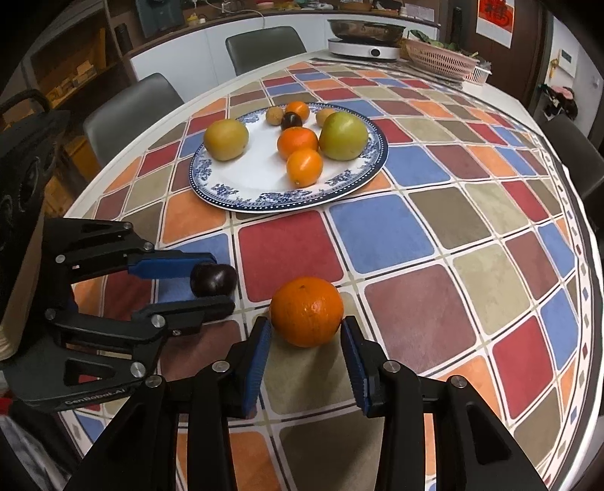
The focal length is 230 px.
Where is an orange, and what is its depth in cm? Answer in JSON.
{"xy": [307, 312], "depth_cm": 11.1}
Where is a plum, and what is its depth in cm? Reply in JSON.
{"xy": [213, 280], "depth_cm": 13.0}
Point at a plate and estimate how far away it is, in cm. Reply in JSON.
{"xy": [264, 206], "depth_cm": 17.9}
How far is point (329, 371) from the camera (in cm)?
12.7
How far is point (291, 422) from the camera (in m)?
0.11
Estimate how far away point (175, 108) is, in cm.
63.5
